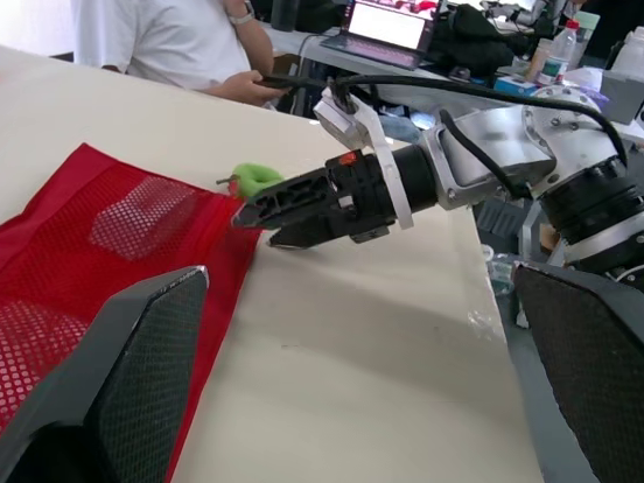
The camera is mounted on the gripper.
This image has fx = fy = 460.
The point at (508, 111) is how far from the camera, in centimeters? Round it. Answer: 30 cm
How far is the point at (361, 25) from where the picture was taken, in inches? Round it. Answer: 61 in
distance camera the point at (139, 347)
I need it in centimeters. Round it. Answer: 7 cm
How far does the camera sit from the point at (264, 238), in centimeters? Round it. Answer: 39 cm
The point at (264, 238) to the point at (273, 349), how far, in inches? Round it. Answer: 5 in
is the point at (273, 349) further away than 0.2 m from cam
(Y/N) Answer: Y
